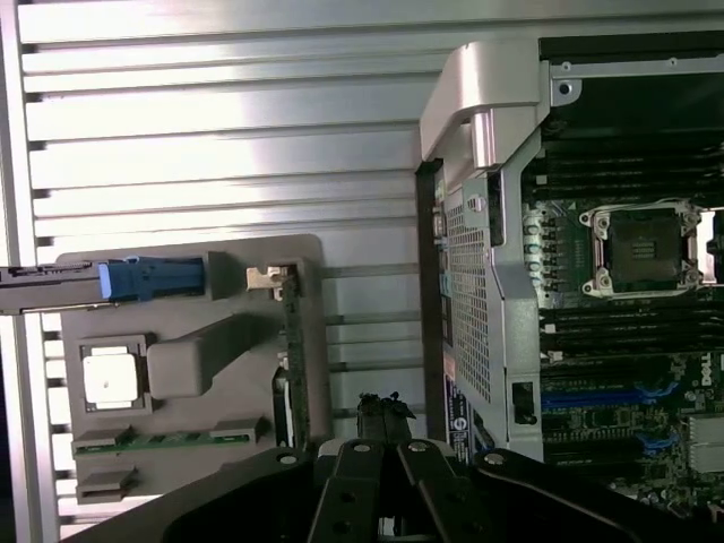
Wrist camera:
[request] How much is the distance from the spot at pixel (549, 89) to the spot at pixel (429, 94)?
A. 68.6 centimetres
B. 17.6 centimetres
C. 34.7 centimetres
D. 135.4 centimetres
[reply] B
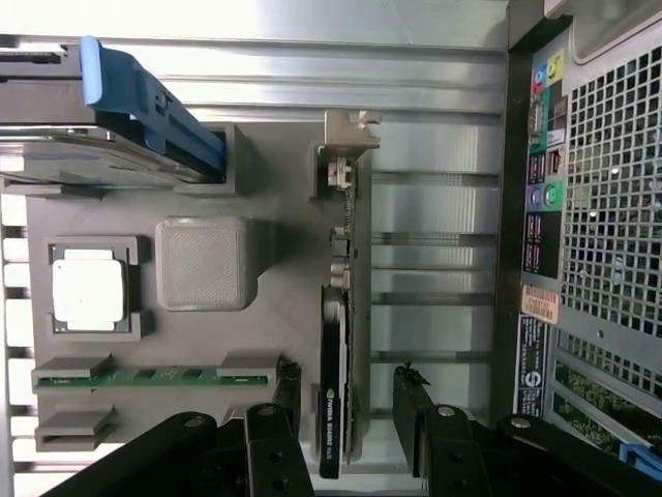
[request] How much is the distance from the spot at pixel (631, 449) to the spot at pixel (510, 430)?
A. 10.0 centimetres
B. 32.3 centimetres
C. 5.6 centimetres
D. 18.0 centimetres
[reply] A
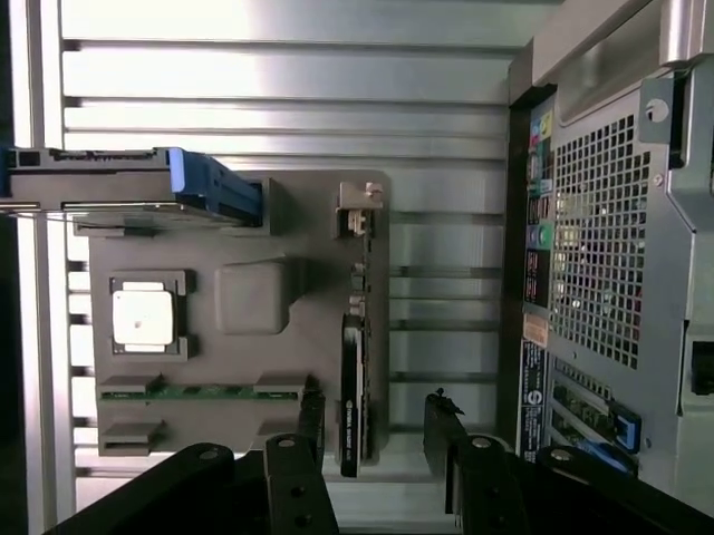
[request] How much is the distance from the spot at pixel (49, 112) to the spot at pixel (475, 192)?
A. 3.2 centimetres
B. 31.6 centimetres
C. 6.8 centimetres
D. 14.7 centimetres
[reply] B
